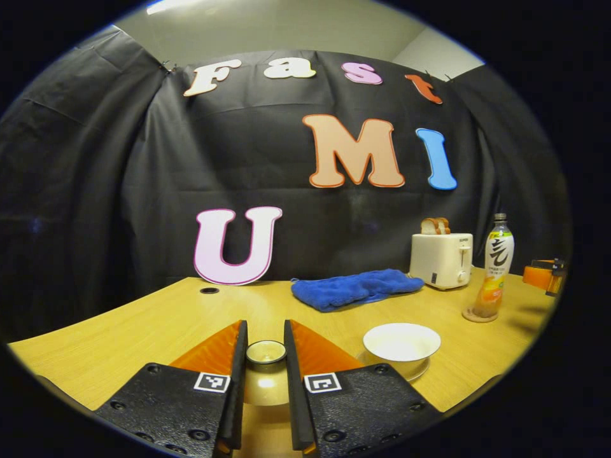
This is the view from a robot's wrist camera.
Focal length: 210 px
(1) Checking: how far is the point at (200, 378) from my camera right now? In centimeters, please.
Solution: 5.3
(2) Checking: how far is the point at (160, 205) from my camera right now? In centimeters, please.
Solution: 65.7
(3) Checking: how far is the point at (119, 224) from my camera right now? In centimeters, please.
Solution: 52.7
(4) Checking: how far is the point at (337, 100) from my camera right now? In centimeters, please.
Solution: 73.9
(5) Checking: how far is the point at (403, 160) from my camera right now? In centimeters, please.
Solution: 76.8
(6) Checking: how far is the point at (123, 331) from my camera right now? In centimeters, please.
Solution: 18.6
